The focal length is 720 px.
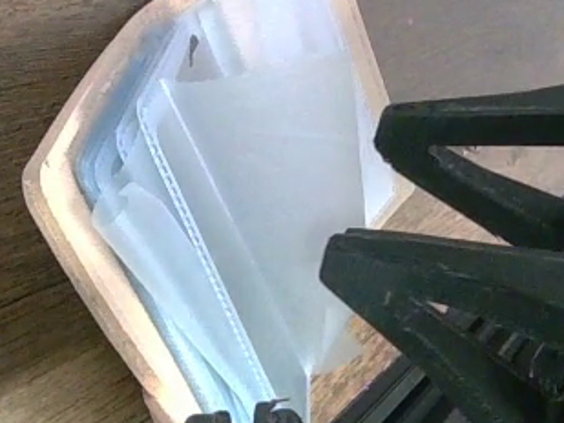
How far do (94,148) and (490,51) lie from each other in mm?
289

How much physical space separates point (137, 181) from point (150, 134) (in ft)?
0.04

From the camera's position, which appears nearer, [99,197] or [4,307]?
[99,197]

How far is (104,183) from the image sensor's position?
0.10 metres

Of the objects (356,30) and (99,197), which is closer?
(99,197)

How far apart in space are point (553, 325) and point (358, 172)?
113 mm

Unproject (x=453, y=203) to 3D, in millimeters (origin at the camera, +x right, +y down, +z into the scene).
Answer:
(46, -2, 195)

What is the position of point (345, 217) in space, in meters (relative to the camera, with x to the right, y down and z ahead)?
(0.019, 0.002, 0.219)

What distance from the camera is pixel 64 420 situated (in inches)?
5.76

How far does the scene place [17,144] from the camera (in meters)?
0.14

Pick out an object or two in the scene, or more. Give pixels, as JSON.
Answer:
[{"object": "card holder", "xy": [250, 170]}]

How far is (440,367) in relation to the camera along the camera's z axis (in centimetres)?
15.4

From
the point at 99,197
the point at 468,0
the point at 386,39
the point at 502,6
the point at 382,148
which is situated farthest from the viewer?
the point at 502,6

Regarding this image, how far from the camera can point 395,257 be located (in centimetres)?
14.3

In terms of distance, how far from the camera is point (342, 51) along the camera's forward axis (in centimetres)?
22.6

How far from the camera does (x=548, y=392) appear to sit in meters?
0.16

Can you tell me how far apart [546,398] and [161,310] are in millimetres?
94

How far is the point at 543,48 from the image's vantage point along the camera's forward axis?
43.0 cm
